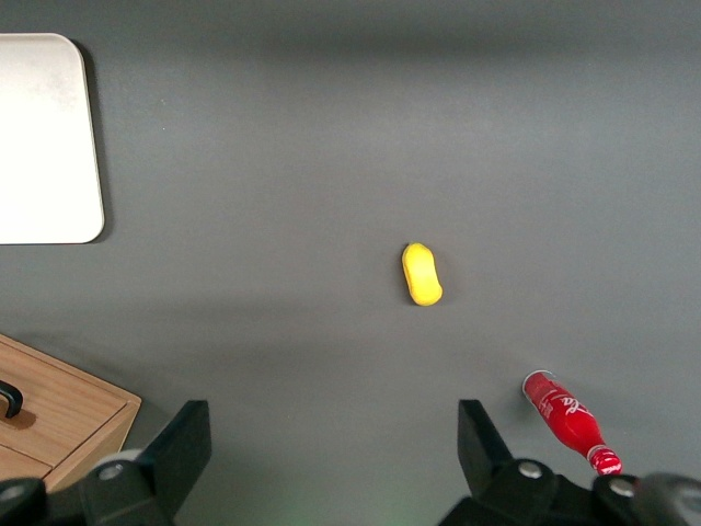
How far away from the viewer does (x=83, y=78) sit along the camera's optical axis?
544mm

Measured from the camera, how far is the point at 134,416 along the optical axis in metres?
0.62

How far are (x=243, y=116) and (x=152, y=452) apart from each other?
517mm

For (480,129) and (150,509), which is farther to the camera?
(480,129)

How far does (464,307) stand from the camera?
603 millimetres

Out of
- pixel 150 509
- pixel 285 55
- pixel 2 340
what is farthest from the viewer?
pixel 2 340

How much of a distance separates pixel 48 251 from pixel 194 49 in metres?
0.34

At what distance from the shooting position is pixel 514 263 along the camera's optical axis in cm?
59.1

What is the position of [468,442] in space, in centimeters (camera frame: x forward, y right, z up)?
(12.5, 3.3, -5.3)

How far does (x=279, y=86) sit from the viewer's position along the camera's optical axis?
0.55 m

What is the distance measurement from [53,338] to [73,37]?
41.3cm

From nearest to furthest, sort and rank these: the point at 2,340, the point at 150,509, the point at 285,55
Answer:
the point at 150,509 < the point at 285,55 < the point at 2,340

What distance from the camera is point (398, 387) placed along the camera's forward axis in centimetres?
62.5

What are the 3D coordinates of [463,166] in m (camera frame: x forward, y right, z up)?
(0.566, 0.145, 0.131)

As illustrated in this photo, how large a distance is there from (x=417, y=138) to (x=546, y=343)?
0.35 metres

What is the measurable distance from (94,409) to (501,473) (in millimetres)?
626

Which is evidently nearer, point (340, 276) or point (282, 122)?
point (282, 122)

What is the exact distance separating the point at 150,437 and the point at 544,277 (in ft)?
2.08

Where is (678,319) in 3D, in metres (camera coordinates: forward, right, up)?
(0.607, 0.469, -0.082)

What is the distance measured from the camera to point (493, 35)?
53.7cm

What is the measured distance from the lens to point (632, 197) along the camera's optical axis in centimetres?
57.5

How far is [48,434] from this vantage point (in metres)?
0.51

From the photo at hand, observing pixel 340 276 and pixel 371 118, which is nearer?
pixel 371 118
